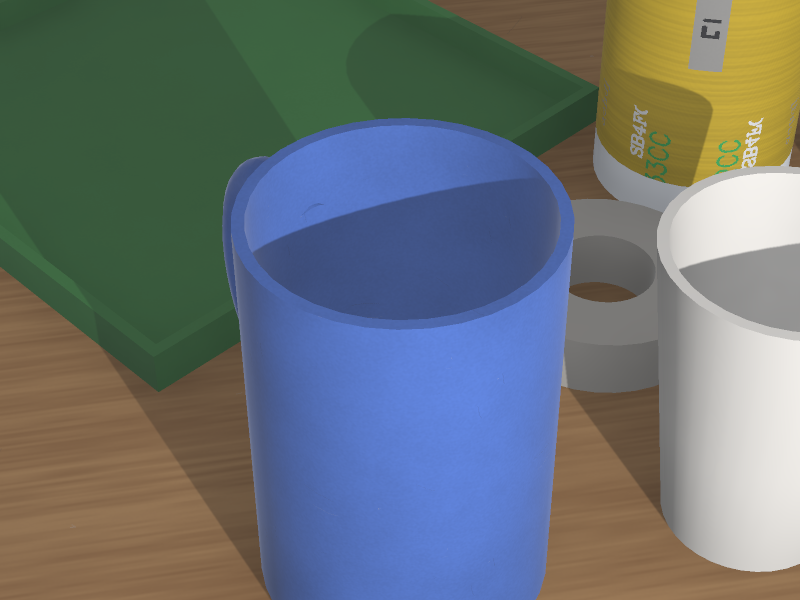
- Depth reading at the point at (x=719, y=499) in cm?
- Estimated at 41.3 cm.
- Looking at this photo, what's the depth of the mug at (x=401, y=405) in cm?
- 34.6 cm.
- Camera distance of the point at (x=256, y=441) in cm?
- It's 38.7 cm away.
